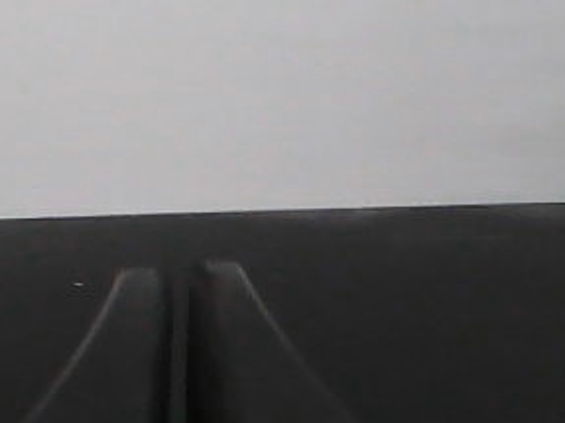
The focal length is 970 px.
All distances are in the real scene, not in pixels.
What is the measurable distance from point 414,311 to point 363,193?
19.2 cm

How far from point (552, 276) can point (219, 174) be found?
297 mm

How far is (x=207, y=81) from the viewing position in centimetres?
87.0

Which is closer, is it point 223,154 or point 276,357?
point 276,357

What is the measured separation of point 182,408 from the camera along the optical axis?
10.8 cm

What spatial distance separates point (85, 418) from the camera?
0.09 meters

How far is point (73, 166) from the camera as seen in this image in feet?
2.93

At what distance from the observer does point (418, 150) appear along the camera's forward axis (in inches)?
36.49

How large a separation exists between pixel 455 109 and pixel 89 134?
1.104ft

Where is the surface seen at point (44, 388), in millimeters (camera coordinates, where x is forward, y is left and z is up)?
(661, 160, -119)

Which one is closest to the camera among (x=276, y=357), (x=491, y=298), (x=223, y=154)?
(x=276, y=357)

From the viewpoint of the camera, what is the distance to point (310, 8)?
85.0cm

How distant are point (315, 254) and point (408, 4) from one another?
23.3 centimetres

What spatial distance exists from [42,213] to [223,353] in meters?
0.84

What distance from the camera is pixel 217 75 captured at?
868mm

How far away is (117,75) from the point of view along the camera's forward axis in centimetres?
85.7

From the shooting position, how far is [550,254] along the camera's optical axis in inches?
34.13

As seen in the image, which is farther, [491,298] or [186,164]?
[186,164]

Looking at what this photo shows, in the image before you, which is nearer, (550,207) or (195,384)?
(195,384)

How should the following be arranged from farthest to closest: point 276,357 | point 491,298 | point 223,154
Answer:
1. point 223,154
2. point 491,298
3. point 276,357

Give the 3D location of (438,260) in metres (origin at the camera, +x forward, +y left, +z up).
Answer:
(0.849, -0.129, -0.040)

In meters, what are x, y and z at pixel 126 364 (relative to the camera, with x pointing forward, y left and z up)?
(0.095, 0.015, -0.015)

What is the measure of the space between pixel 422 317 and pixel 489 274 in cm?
9.4
